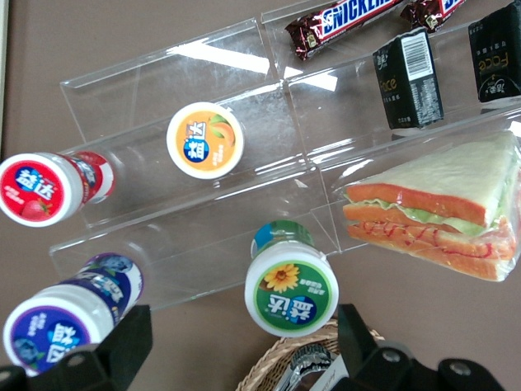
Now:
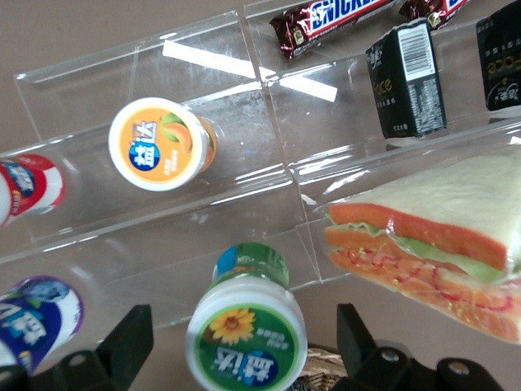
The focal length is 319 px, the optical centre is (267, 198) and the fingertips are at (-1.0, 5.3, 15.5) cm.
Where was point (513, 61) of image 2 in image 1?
[499, 60]
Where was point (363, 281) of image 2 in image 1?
[377, 248]
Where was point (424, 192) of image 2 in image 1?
[426, 172]
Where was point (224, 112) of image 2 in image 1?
[251, 110]
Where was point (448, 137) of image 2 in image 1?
[446, 127]
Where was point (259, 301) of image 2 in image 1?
[301, 258]
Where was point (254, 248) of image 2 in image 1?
[286, 224]
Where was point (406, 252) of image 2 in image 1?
[412, 220]
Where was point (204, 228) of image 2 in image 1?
[242, 210]
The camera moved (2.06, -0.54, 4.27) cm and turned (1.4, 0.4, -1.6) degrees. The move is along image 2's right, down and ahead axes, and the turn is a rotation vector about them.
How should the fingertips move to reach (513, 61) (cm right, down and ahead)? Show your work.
Same point in image 1: (499, 60)
Lens distortion: small, but the point shifts too little to triangulate reliably
Depth ≈ 22.7 cm
Right of the camera ≈ 17.7 cm
Down from the camera ≈ -9.9 cm
From the fingertips = (right, down, depth) − fingertips = (17.7, -9.9, 22.7) − (-1.0, 5.3, 15.5) = (18.7, -15.2, 7.2) cm
Between the fingers? no
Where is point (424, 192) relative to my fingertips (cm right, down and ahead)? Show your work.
Same point in image 1: (426, 172)
Lens distortion: small
With the camera's turn undone = (426, 172) rotated by (-1.4, -0.4, 1.6) degrees = (424, 184)
Shift in y = 184 − 192 = -8 px, too small to triangulate
Depth ≈ 16.1 cm
Right of the camera = (x − centre x) × depth / focal length = (424 − 267) × 16.1 / 319 = 7.9 cm
Down from the camera = (y − centre y) × depth / focal length = (192 − 198) × 16.1 / 319 = -0.3 cm
From the fingertips = (right, down, depth) − fingertips = (7.9, -0.3, 16.1) − (-1.0, 5.3, 15.5) = (8.9, -5.6, 0.6) cm
Between the fingers? no
